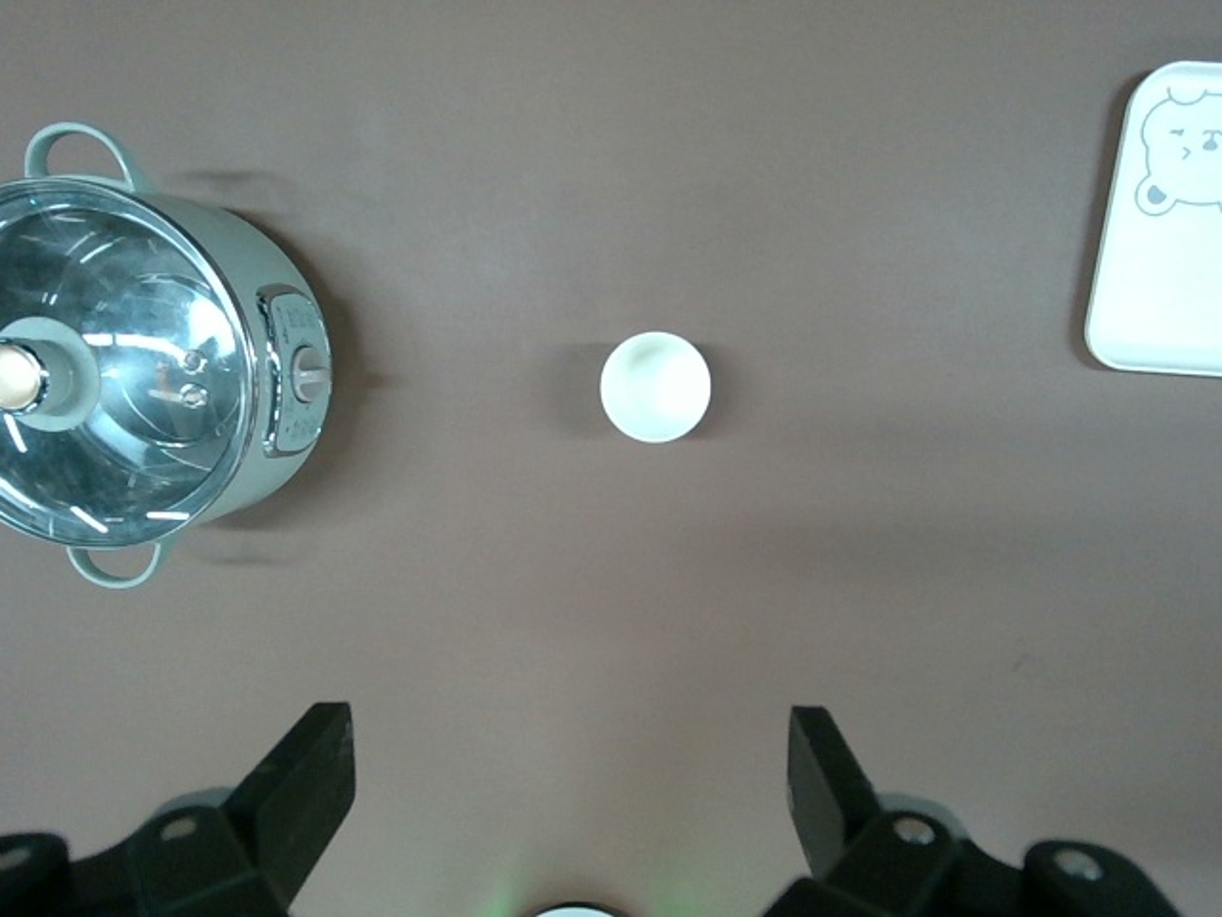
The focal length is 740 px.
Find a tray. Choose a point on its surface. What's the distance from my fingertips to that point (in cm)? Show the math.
Where the fingertips would meet: pixel (570, 746), depth: about 16.4 cm
Tray: pixel (1165, 211), depth: about 55.4 cm
Ahead = object depth - fingertip depth = 55.4 - 16.4 = 39.0 cm
Right of the fingertips: about 42.5 cm
Down from the fingertips: about -25.6 cm
Straight-line distance = sqrt(ahead^2 + right^2 + down^2) = sqrt(39.0^2 + 42.5^2 + (-25.6)^2) = 63.1 cm
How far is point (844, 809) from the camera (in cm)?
11.4
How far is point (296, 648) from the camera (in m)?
0.659
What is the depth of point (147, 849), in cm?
10.1
